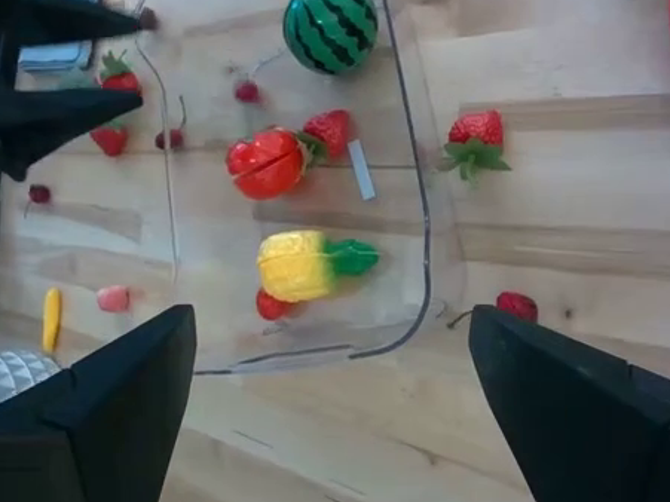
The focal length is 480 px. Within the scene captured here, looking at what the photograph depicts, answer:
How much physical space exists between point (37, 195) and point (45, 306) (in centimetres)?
12.4

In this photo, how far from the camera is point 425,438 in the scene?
0.308 m

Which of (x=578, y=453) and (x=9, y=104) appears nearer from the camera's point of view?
(x=578, y=453)

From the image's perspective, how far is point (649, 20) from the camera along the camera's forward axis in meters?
0.269

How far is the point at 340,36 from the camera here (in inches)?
11.85

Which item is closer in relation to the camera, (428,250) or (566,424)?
(566,424)

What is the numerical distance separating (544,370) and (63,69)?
0.587 m

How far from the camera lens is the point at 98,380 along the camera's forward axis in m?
0.067

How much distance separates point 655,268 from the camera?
0.260 m

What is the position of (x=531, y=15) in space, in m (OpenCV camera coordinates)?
(0.118, -0.142, 0.297)

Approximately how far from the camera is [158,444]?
82mm

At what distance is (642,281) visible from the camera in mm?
262

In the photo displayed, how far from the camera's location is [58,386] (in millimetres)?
65

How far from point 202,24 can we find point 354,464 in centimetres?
38.7

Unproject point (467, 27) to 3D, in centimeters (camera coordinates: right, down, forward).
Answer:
(8.4, -14.4, 31.5)

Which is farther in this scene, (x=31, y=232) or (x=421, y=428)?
(x=31, y=232)

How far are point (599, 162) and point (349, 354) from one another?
19.1 cm

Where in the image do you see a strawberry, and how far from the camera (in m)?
(330, 131), 0.331 m
